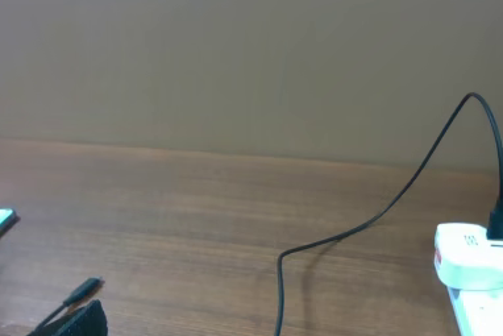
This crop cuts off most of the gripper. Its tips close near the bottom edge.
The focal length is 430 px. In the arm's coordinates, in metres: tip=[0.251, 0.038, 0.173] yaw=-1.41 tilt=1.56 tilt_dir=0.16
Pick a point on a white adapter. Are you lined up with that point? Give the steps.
White adapter: pixel (481, 264)
Spot straight below the gripper: below the picture
Error right in the picture ≈ 0.131 m
Error up in the picture ≈ 0.198 m
Picture right, in the arm's axes = (cos(yaw), sin(yaw)) = (cos(-1.41), sin(-1.41)) = (0.160, -0.987)
Picture up, in the arm's axes = (-sin(yaw), cos(yaw)) = (0.987, 0.160)
Move = error right × picture right + error up × picture up = 0.131 × (0.160, -0.987) + 0.198 × (0.987, 0.160) = (0.216, -0.098) m
Target = tip + move = (0.251, 0.038) + (0.216, -0.098) = (0.467, -0.060) m
Length of the move = √(0.216² + (-0.098)²) = 0.237 m
Lined up (within 0.02 m)? 0.237 ≥ 0.02, so no
